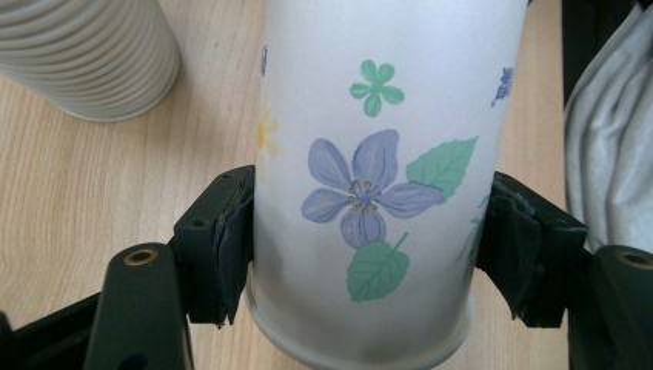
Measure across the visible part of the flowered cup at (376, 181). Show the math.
Actual span ≈ 4.5 cm
Edge pixels: (258, 174), (489, 188)
Span in the image = √((489 − 258)² + (188 − 174)²) = 231 px
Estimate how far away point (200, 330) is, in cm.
16.2
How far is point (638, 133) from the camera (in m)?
0.201
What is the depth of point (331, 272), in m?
0.062
